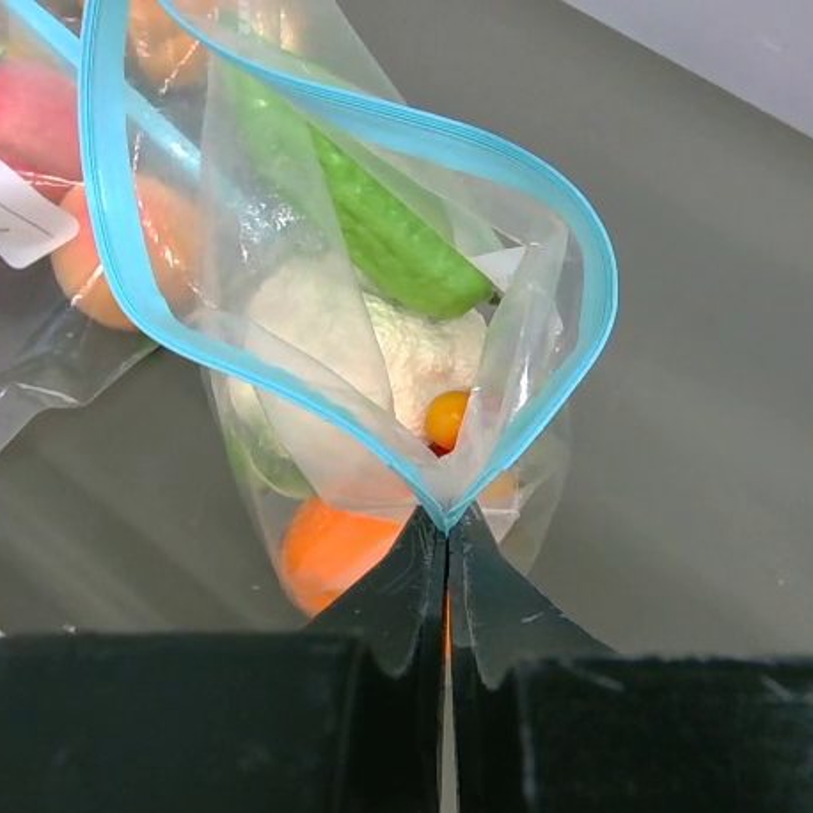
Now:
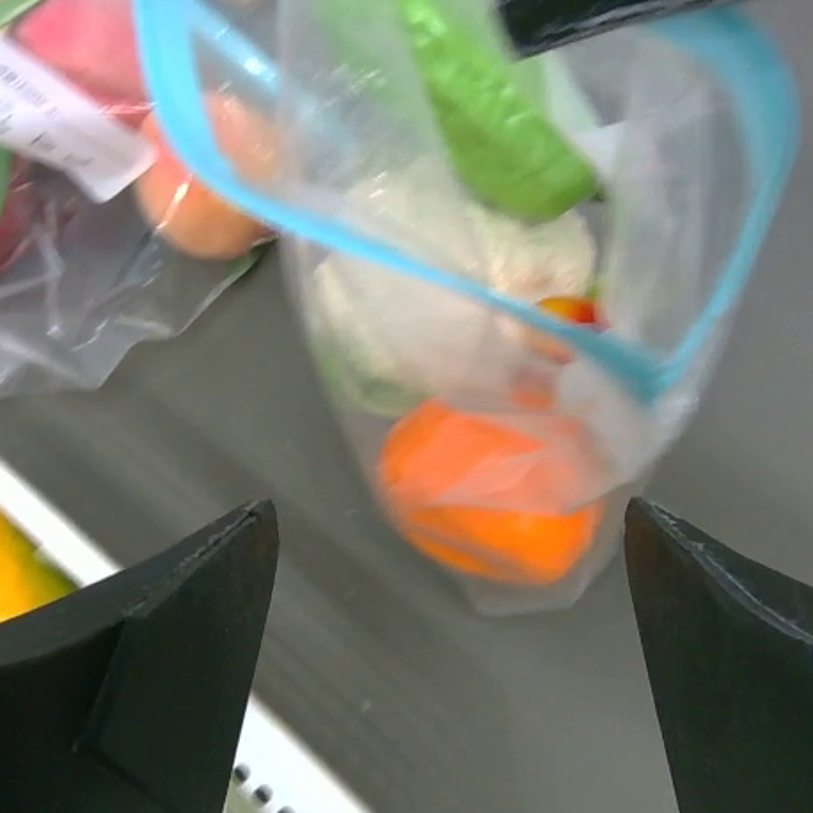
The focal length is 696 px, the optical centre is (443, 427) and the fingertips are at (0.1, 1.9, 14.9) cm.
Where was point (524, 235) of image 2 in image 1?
[428, 330]
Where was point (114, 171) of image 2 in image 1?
[32, 241]
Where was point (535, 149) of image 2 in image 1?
[437, 261]
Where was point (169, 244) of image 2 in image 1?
[83, 315]
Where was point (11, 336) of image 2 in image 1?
out of view
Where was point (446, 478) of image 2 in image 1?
[337, 567]
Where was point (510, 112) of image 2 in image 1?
[415, 228]
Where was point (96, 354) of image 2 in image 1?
out of view
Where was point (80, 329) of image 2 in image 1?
out of view
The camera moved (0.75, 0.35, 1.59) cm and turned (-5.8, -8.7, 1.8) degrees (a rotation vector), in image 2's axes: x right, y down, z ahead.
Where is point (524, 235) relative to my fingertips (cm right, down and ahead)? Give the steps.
Match in image 1: (428, 330)
Lens distortion: small
Corrected for the turn = (428, 330) rotated by (5.8, 8.7, -1.8) degrees = (531, 255)
Shift in y = 255 - 235 = 20 px
Pixels from centre = 255 - 427 = -172 px
Depth = (focal length × move down - pixels from centre × move ahead) / shift = (696 × 0.35 - (-172) × 1.59) / 20 = (243.6 - (-273.48)) / 20 = 517.08 / 20 = 25.9 cm
Right of the camera = (x - centre x) × depth / focal length = (524 - 443) × 25.9 / 696 = 3.0 cm
Down from the camera = (y - centre y) × depth / focal length = (235 - 427) × 25.9 / 696 = -7.1 cm
From the fingertips = (right, down, depth) - fingertips = (3.0, -7.1, 25.9) - (0.1, 1.9, 14.9) = (2.9, -9.0, 11.0) cm
If I closed now, would that point be between the fingertips? no
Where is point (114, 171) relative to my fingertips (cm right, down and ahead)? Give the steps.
Match in image 1: (32, 241)
Lens distortion: small
Corrected for the turn = (32, 241) rotated by (5.8, 8.7, -1.8) degrees = (148, 191)
Shift in x = 148 - 114 = 34 px
Pixels from centre = 148 - 443 = -295 px
Depth = (focal length × move right - pixels from centre × move ahead) / shift = (696 × 0.75 - (-295) × 1.59) / 34 = (522 - (-469.05)) / 34 = 991.05 / 34 = 29.1 cm
Right of the camera ≈ -13.9 cm
Down from the camera ≈ -10.8 cm
From the fingertips = (right, down, depth) - fingertips = (-13.9, -10.8, 29.1) - (0.1, 1.9, 14.9) = (-14.0, -12.7, 14.2) cm
If I closed now, would that point be between the fingertips? no
